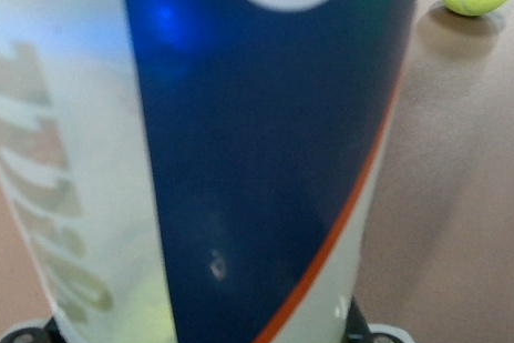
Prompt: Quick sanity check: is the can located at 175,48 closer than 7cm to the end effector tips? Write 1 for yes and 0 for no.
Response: 0

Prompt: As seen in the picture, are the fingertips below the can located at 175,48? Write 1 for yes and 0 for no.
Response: 1

